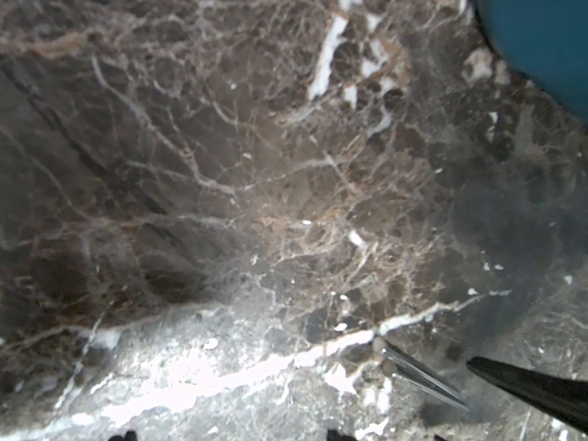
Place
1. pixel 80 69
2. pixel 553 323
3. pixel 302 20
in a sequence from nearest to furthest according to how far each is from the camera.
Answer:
pixel 80 69 → pixel 302 20 → pixel 553 323

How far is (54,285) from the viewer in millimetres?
92

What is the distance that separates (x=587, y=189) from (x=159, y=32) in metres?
0.228

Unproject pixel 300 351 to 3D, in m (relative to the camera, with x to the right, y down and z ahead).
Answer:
(0.002, 0.047, 0.141)

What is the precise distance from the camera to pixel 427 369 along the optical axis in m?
0.183

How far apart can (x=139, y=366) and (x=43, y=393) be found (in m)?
0.027

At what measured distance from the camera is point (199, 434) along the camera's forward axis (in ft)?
0.406

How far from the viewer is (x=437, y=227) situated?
0.169 meters

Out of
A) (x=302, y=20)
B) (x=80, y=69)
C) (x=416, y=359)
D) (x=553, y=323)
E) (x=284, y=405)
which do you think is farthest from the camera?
(x=553, y=323)

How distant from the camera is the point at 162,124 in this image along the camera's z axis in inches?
4.00

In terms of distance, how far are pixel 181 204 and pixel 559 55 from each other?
0.131 m

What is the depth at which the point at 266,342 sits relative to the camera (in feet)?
0.434

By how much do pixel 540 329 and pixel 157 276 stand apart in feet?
0.714

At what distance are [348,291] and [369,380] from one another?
4.3 centimetres

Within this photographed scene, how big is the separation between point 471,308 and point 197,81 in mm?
160

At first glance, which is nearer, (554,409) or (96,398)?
(96,398)

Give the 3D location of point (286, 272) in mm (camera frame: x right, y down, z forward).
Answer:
(-4, 17, 132)

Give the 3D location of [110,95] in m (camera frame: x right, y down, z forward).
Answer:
(-0.049, -0.031, 0.093)

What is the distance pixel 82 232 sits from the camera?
0.094m

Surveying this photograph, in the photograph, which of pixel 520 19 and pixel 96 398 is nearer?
pixel 96 398

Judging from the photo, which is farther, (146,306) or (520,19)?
(520,19)

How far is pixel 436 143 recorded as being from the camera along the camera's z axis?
0.160 m

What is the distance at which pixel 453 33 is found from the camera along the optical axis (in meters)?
0.155
